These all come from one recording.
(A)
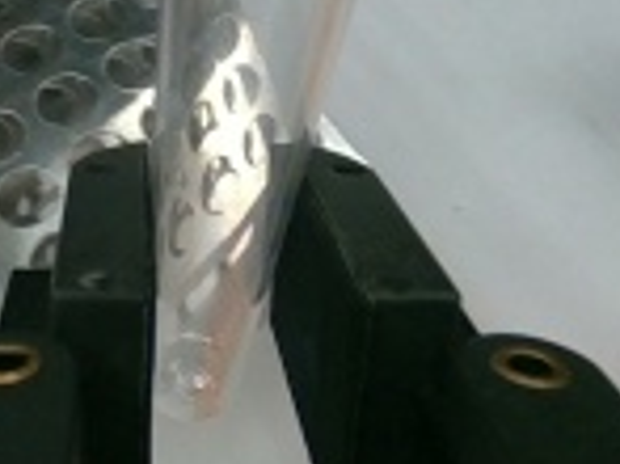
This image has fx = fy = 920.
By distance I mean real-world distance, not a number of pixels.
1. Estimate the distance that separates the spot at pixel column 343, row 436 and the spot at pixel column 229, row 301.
around 24 mm
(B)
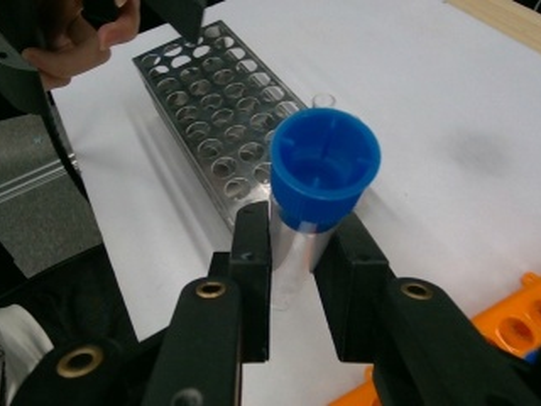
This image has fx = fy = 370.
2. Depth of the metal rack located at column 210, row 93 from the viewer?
around 317 mm
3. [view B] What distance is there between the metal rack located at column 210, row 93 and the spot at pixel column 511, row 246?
around 276 mm
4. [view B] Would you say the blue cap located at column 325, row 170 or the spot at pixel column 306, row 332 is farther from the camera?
the spot at pixel column 306, row 332
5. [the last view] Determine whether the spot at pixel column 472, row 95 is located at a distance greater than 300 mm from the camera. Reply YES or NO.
YES
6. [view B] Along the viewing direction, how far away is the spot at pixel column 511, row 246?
around 298 mm
